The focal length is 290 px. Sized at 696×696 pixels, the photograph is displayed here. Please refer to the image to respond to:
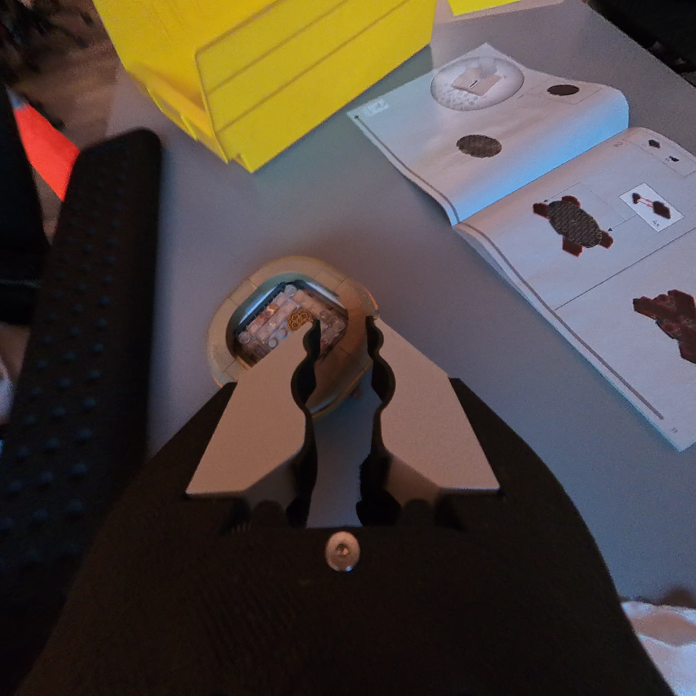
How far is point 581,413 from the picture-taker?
0.565 feet

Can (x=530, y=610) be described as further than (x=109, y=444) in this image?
No

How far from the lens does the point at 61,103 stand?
194.0 centimetres

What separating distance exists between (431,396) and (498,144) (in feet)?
0.888

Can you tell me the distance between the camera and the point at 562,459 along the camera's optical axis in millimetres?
165

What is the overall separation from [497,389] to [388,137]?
26.2 centimetres

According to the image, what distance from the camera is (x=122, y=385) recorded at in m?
0.208

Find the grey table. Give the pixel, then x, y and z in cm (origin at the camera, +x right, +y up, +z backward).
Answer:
(286,218), at (-5.6, 11.9, -26.8)

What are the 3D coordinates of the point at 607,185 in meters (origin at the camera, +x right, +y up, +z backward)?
(0.198, 0.124, -0.223)

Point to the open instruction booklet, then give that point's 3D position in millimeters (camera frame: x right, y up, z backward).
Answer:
(564,211), at (164, 103, -221)

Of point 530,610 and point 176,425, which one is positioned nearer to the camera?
point 530,610

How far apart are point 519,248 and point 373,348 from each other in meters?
0.164

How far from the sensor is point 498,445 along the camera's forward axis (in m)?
0.073

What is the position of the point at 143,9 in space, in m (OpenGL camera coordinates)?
(-0.223, 0.367, -0.317)

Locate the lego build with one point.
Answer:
(290,327)

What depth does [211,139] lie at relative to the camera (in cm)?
26.2

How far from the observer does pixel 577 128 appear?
0.240m

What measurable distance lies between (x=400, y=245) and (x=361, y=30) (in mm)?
217

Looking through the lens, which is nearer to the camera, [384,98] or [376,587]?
[376,587]

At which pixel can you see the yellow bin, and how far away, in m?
(286, 75), 0.255 m

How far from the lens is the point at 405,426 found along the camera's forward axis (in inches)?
3.10
